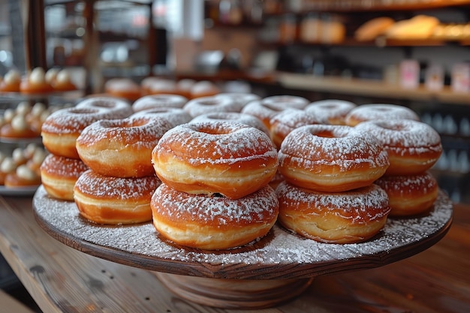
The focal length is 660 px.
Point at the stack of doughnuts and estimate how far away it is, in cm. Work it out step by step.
Pixel: (214, 185)
Endpoints: (197, 248), (232, 121)
Apparent size = √((232 − 197)² + (248 − 121)²) = 132 px
True size ≈ 9.5 cm
Depth = focal length × true size ÷ apparent size = 660 × 9.5 ÷ 132 = 47.5 cm
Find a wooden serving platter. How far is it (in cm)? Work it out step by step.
Pixel: (240, 264)
Endpoints: (36, 219), (441, 237)
Apparent size = √((441 − 36)² + (237 − 219)²) = 405 px
True size ≈ 30.0 cm
Depth = focal length × true size ÷ apparent size = 660 × 30.0 ÷ 405 = 48.9 cm
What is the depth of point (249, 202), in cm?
48.8
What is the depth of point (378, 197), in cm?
51.3
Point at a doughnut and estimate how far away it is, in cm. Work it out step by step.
Pixel: (213, 217)
Endpoints: (153, 217), (276, 218)
Apparent size = √((276 − 153)² + (218 − 217)²) = 123 px
True size ≈ 8.9 cm
Depth = focal length × true size ÷ apparent size = 660 × 8.9 ÷ 123 = 47.8 cm
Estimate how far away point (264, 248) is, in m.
0.485
